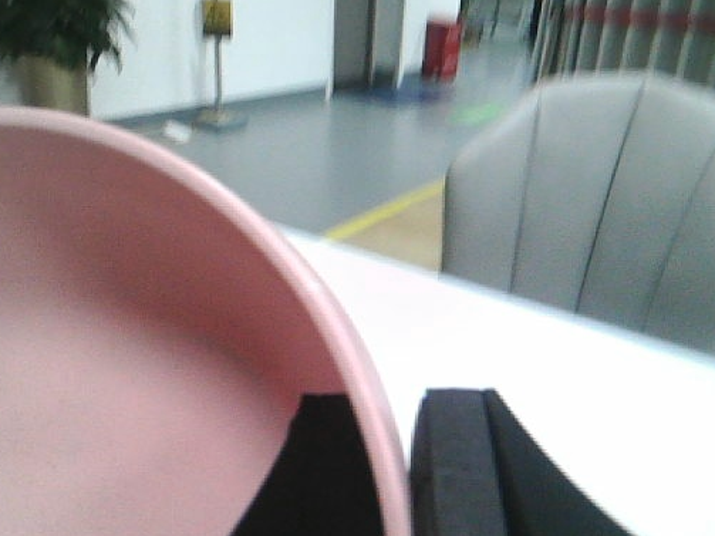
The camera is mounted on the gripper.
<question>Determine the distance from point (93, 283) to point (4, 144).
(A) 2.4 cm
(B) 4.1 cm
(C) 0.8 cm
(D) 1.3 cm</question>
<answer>(B)</answer>
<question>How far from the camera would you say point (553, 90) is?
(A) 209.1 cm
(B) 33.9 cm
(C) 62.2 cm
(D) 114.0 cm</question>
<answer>(D)</answer>
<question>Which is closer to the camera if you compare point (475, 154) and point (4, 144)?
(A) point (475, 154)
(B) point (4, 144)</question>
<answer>(B)</answer>
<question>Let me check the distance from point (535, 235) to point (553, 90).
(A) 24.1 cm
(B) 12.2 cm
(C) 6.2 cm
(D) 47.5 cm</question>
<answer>(A)</answer>
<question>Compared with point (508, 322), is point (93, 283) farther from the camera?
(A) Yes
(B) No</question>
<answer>(B)</answer>
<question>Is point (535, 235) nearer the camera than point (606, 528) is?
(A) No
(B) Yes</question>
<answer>(A)</answer>
